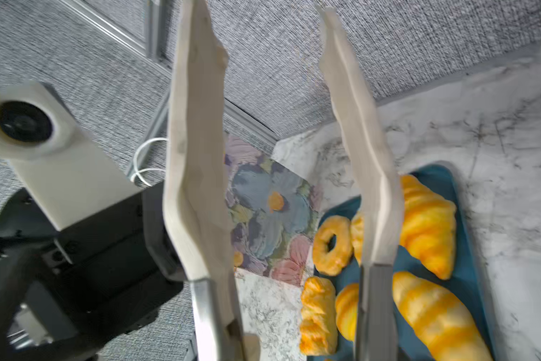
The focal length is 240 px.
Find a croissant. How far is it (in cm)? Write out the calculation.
Position in the image: (440, 319)
Edges: (427, 347), (470, 314)
Span in the image = √((470 − 427)² + (347 − 314)²) = 54 px
Physical span ≈ 5.3 cm
Depth = focal length × physical span ÷ span in the image = 240 × 5.3 ÷ 54 = 23.6 cm
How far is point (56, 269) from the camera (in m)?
0.134
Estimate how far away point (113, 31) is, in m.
0.698
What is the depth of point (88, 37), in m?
0.691
